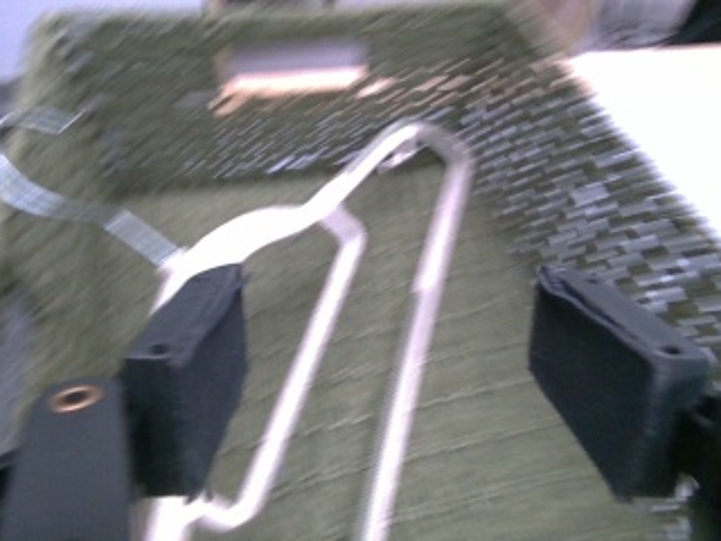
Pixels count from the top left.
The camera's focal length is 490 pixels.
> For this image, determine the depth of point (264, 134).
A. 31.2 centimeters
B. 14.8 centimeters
A.
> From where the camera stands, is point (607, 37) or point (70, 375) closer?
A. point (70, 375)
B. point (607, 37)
A.
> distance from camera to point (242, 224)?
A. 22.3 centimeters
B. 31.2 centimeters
B.
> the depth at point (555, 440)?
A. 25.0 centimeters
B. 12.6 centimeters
A.
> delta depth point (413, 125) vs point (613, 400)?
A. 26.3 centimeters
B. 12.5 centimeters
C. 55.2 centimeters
A.
